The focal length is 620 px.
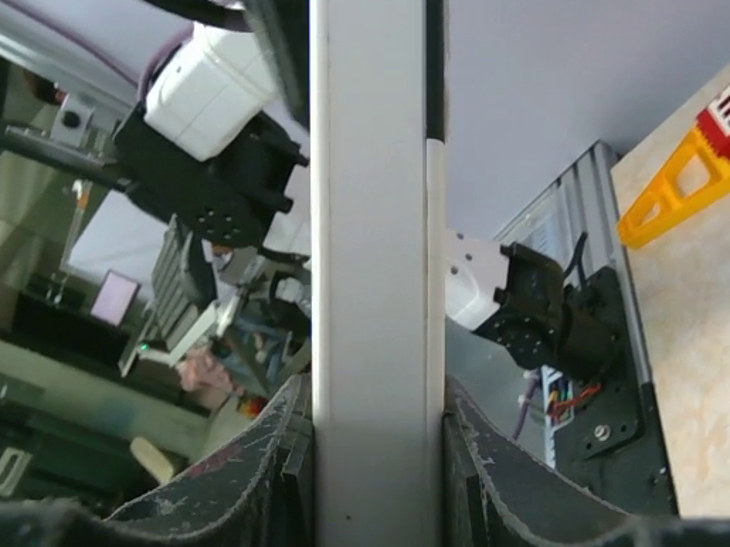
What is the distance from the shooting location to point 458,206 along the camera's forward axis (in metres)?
0.87

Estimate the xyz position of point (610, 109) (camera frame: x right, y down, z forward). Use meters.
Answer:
(0.295, -0.197, 0.730)

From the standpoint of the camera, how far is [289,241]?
0.48 metres

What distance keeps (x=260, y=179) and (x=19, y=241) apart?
14.691 ft

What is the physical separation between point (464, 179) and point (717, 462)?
1.656ft

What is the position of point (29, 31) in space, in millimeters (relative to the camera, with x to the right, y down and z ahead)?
(-403, -290, 764)

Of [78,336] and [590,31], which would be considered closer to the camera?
[590,31]

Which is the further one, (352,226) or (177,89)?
(177,89)

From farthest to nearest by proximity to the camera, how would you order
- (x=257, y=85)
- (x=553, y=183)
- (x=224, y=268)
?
(x=224, y=268) → (x=553, y=183) → (x=257, y=85)

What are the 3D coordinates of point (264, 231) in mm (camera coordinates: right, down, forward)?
(-76, -31, 473)

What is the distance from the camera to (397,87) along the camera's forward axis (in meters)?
0.12

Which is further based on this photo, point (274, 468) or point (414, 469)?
point (414, 469)

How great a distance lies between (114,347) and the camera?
178.46 inches

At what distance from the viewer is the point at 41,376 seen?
14.536ft

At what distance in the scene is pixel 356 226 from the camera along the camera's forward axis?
4.55 inches

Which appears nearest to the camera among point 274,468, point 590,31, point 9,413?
point 274,468

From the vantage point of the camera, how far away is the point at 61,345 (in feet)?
14.62

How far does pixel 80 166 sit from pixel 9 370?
14.177 ft

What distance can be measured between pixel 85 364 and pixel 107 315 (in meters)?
0.72

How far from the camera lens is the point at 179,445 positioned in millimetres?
4686

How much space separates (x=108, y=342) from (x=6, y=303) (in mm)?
712

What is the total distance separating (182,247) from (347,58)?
75.8cm

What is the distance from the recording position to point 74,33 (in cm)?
76.3
